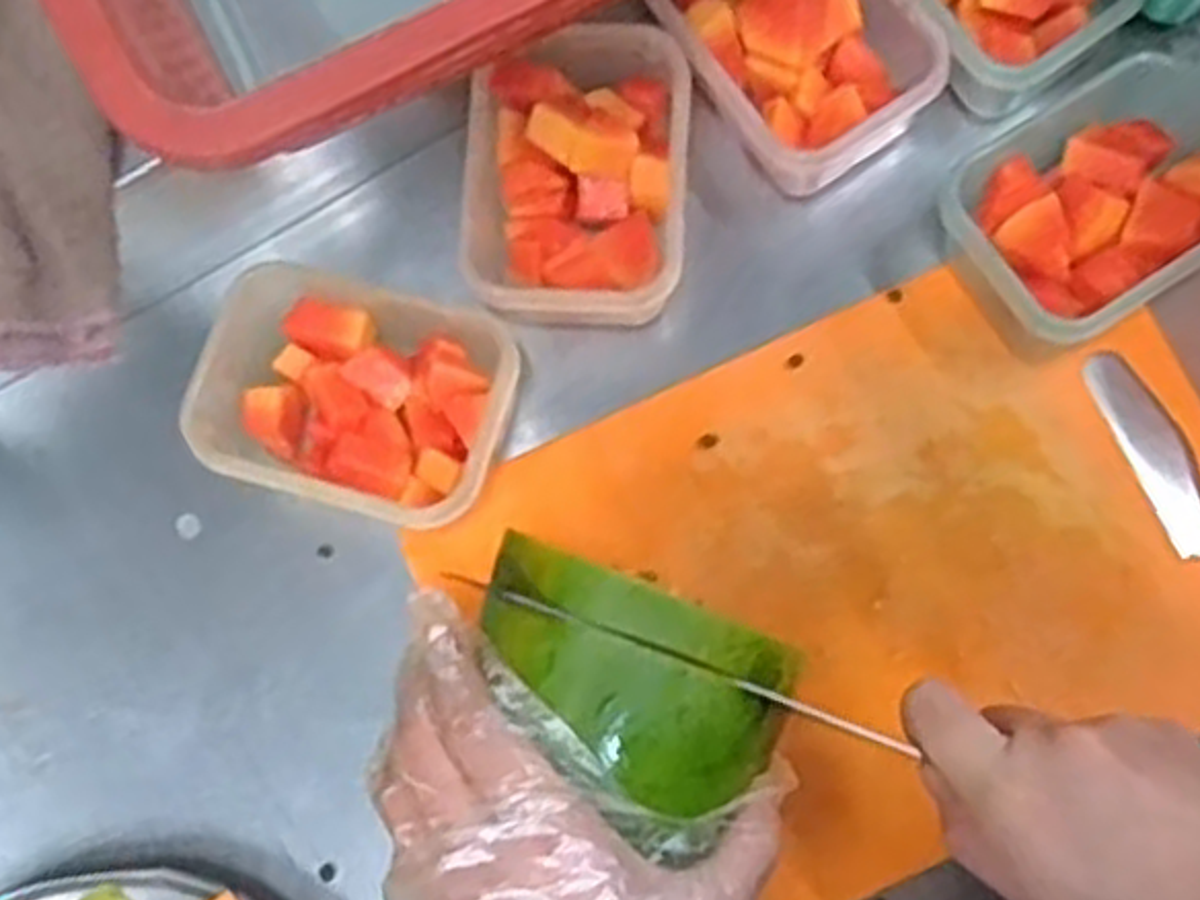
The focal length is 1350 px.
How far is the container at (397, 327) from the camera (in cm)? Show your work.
Edge pixels: (201, 351), (505, 436)
Real size ≈ 11.7 cm
Size in pixels = √((505 − 201)² + (436 − 351)²) = 316 px
Depth = focal length × real size / size in pixels = 1350 × 11.7 / 316 = 50.0 cm
